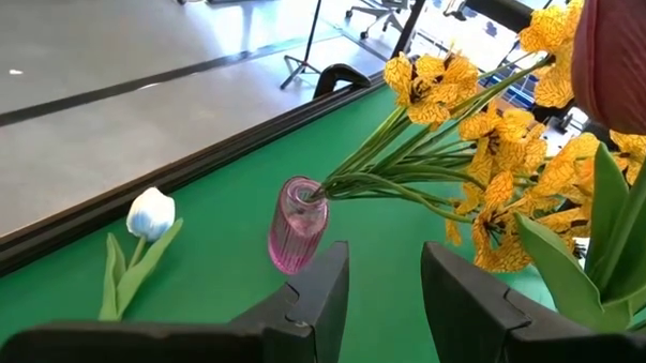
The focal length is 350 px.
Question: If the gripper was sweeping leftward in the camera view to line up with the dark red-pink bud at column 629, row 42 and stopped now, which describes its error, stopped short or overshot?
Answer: Overshot.

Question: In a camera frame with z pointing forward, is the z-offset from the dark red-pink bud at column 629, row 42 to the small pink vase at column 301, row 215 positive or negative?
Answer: Positive.

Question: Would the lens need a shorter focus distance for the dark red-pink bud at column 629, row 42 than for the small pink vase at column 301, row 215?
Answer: Yes.

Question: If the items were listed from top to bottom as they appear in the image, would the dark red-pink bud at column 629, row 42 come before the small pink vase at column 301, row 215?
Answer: Yes.

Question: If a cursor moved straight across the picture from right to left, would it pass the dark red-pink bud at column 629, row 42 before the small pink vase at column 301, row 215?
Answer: Yes.

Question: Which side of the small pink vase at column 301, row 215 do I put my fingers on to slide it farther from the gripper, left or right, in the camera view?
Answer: Right.

